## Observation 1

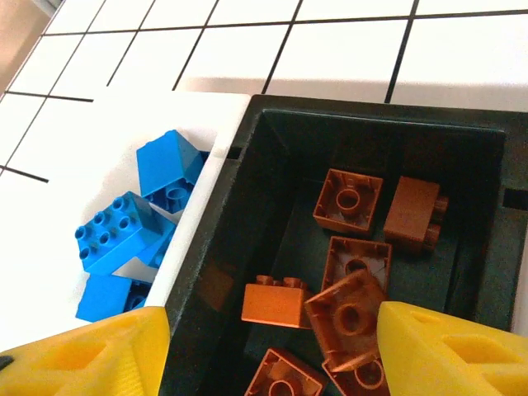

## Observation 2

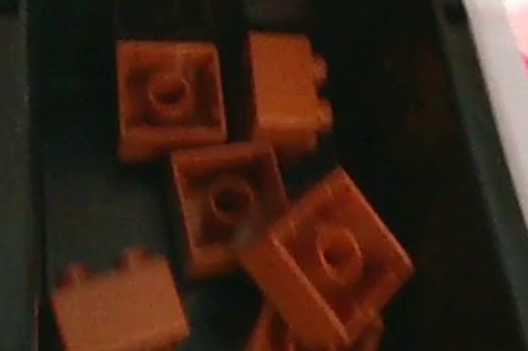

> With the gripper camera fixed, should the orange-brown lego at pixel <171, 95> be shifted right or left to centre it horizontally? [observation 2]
right
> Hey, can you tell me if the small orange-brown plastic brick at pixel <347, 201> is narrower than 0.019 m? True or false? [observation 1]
false
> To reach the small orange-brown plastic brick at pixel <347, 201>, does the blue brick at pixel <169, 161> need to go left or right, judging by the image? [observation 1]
right
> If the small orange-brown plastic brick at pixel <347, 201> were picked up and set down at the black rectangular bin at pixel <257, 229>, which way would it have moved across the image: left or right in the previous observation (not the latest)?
left
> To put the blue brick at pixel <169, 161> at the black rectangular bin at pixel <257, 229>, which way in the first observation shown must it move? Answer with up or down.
down
